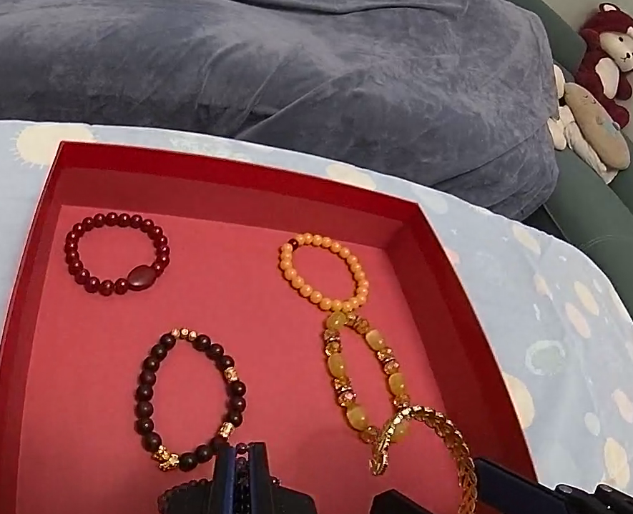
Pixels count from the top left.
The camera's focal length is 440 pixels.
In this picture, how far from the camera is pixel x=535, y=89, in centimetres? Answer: 117.1 cm
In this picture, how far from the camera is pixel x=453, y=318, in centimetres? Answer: 26.3 cm
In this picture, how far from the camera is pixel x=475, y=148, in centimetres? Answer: 97.9 cm
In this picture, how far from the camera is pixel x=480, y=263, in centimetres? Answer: 40.5 cm
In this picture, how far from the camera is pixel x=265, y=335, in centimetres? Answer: 23.4 cm
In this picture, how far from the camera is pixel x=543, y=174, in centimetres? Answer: 110.6 cm
